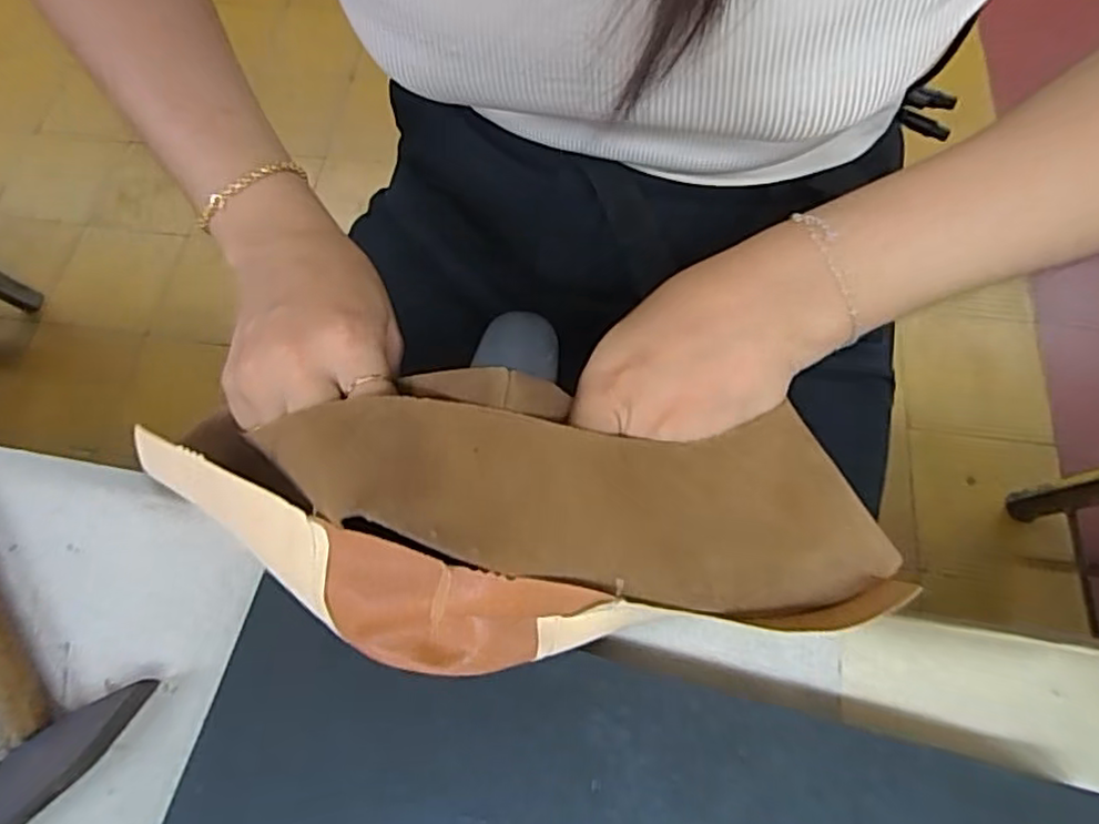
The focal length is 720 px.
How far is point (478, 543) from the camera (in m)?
0.230
